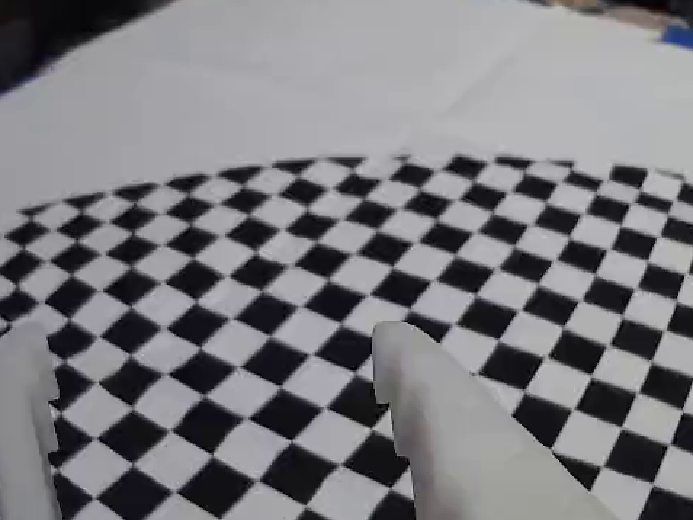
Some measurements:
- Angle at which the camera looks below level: 37°
